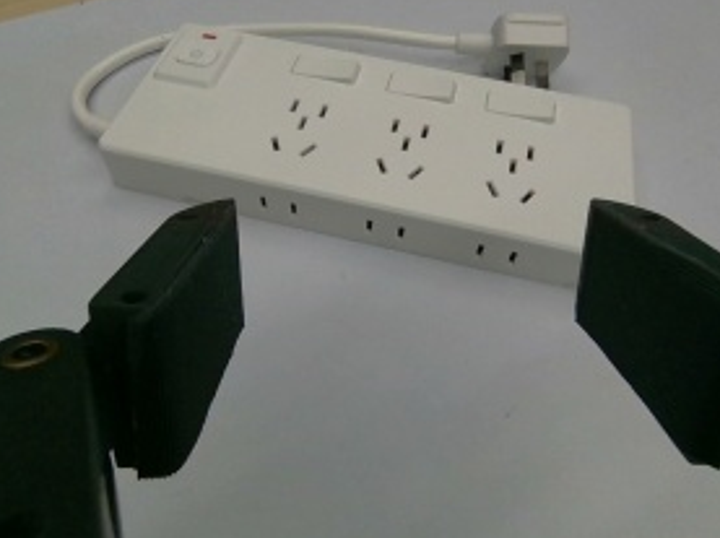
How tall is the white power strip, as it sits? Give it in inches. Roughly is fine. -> 1
